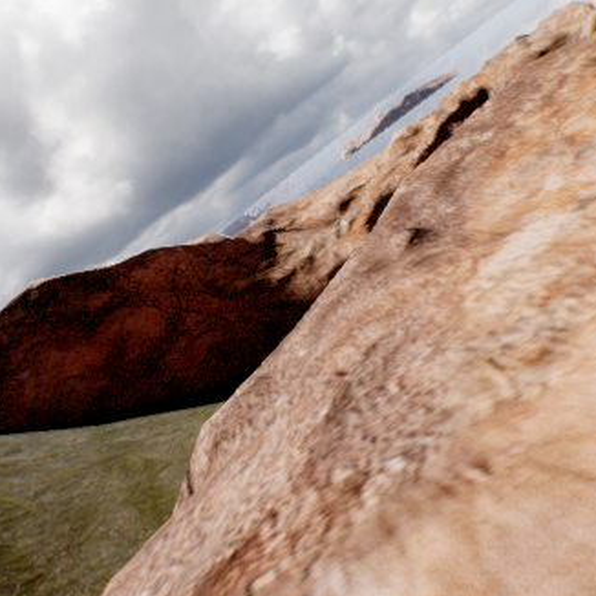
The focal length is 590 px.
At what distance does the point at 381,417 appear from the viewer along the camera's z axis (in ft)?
25.9

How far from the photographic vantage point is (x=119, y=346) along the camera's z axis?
26.7 m

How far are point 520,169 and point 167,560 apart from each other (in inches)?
564

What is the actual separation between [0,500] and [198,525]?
28.2 feet

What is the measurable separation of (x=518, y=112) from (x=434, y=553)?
64.2ft

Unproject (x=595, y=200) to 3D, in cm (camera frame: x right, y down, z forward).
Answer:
(492, -167, 1003)

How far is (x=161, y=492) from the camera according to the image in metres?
13.4

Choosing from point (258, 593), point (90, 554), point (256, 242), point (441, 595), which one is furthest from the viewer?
point (256, 242)

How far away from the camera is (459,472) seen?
19.5 feet

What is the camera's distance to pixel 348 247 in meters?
32.6

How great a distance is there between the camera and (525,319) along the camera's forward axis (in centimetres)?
803

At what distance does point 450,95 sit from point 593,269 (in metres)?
41.2

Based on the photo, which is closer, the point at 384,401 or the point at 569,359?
the point at 569,359

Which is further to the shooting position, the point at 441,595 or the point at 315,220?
the point at 315,220

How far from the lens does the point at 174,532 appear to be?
8918mm

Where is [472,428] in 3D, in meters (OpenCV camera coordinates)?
(1.82, 1.36, 6.49)

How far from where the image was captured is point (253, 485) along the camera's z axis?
27.0 ft

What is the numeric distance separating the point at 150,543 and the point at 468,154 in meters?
16.1

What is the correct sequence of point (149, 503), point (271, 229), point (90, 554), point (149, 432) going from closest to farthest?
1. point (90, 554)
2. point (149, 503)
3. point (149, 432)
4. point (271, 229)

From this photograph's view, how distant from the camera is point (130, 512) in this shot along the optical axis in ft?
42.3

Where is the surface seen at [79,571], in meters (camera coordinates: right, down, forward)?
(-4.19, 5.15, 11.33)

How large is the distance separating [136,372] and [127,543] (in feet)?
49.8
